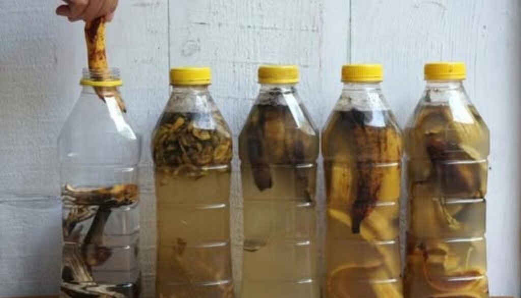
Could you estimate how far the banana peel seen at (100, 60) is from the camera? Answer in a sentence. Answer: I'd say 119 centimeters.
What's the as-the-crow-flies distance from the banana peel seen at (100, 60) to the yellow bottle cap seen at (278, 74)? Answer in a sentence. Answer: My estimate is 18 centimeters.
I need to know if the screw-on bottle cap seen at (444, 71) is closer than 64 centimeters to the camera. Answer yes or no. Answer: No
